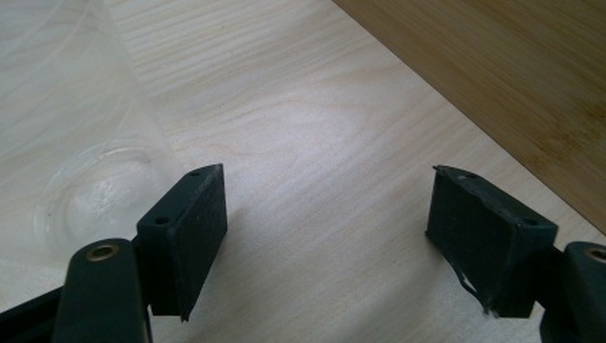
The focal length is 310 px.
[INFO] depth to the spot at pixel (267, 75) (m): 0.141
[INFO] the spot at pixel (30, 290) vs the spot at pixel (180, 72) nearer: spot at pixel (30, 290)
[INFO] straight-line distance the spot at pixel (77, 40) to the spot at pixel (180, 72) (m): 0.062
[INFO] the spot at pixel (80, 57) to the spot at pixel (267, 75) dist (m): 0.092
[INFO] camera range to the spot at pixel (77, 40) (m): 0.155
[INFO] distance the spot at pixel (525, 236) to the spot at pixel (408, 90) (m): 0.088
